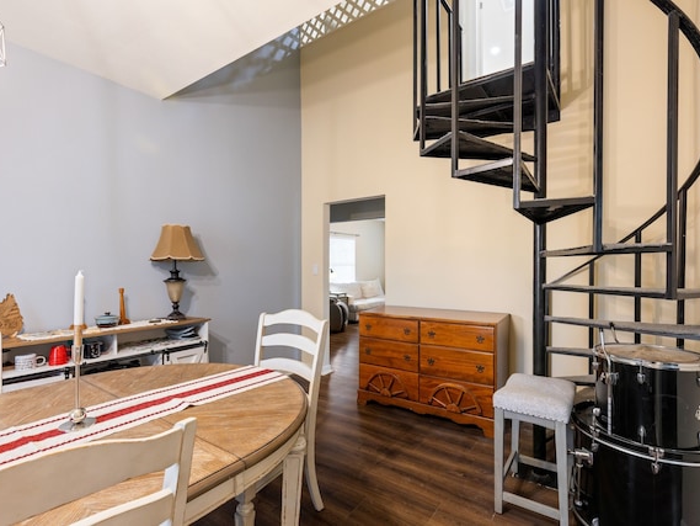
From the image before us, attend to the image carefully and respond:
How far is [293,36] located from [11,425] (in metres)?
4.22

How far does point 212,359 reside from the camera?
3.45m

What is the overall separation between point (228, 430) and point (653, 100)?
9.97 ft

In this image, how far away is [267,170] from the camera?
3.93 meters

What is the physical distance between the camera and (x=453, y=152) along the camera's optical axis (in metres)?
1.61

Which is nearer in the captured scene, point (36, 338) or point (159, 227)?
point (36, 338)

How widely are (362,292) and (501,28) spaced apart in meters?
6.14

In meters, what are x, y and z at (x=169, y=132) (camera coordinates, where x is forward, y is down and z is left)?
(3.15, -1.10, 1.52)

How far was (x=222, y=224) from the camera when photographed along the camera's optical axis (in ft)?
11.6

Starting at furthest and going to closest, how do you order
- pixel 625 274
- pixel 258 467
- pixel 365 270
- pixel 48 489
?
1. pixel 365 270
2. pixel 625 274
3. pixel 258 467
4. pixel 48 489

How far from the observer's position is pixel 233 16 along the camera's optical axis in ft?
6.92

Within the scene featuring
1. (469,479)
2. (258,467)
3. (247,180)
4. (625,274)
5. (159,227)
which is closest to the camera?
(258,467)

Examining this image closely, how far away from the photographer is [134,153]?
2941mm

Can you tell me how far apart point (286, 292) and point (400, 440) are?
83.8 inches

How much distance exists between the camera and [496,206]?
2980 millimetres

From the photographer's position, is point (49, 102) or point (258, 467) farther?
point (49, 102)

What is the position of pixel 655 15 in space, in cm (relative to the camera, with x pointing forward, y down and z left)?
(234, -158, -196)

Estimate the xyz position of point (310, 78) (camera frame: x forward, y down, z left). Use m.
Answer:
(4.22, -2.09, 0.44)

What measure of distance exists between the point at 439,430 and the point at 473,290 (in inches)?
45.3

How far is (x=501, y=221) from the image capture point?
2962 millimetres

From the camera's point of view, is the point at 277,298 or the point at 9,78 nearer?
the point at 9,78

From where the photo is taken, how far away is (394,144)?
3.54m

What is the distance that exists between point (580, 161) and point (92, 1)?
10.5ft
